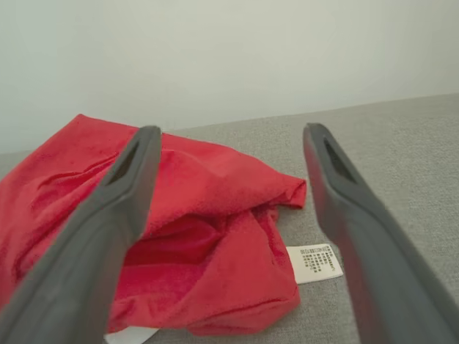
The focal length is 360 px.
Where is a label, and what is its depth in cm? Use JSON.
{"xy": [314, 260], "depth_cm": 24.2}
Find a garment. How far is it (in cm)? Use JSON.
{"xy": [206, 282], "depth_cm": 19.2}
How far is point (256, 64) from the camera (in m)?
0.589
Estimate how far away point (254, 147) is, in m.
0.395
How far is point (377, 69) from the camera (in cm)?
59.0
